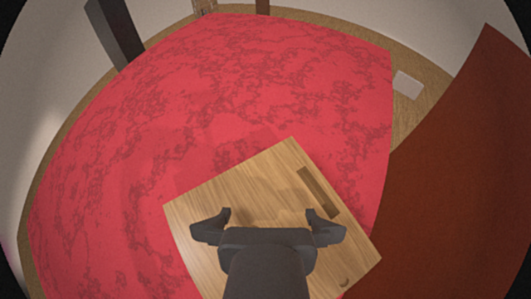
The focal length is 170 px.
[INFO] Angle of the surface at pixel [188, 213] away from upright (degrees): 90
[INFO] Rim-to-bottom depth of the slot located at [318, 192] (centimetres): 2.2
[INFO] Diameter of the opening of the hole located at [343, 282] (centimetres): 1.4
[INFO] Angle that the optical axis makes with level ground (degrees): 60
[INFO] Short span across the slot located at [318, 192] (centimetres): 1.5
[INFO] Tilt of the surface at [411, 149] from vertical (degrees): 0
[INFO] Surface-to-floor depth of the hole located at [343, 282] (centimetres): 0.4
